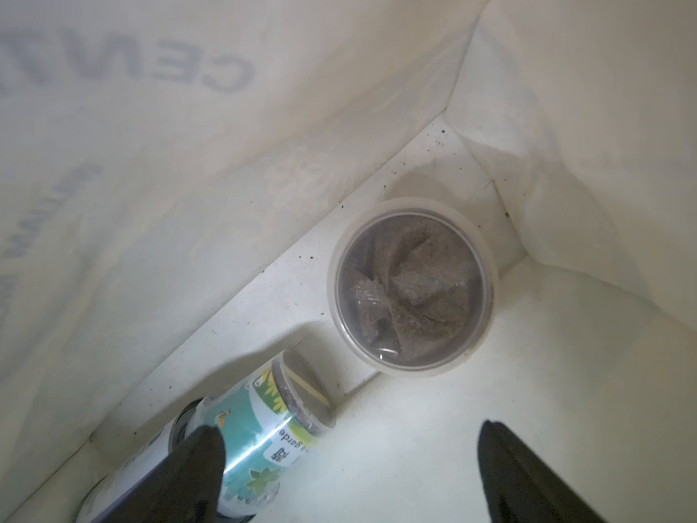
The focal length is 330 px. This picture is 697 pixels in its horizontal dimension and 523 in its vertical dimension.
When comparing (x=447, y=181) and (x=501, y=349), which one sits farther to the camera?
(x=447, y=181)

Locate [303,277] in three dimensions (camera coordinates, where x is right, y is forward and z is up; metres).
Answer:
(-0.034, 0.243, -0.011)

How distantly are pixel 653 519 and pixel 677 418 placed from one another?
0.042 metres

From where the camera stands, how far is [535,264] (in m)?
0.187

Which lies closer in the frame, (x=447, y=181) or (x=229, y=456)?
(x=229, y=456)

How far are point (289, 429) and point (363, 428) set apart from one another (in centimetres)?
5.0

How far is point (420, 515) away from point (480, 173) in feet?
0.630

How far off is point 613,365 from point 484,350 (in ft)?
0.195

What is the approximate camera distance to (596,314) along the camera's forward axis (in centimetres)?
16.9

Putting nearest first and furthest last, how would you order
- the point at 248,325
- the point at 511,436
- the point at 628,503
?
the point at 511,436 < the point at 628,503 < the point at 248,325

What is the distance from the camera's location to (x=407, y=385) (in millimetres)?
205

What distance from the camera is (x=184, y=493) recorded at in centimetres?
7.6

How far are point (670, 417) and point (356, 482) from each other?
0.165m

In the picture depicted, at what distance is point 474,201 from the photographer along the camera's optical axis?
208mm

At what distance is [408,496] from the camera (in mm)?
190

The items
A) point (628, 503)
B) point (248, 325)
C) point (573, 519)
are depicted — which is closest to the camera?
point (573, 519)

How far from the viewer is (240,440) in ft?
0.622

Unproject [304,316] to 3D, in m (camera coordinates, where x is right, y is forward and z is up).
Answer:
(-0.033, 0.241, -0.037)

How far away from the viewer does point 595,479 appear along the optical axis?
15.5cm

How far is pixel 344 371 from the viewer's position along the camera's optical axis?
0.740 ft

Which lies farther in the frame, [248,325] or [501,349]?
[248,325]

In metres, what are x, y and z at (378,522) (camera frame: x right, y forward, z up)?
(0.017, 0.195, -0.143)
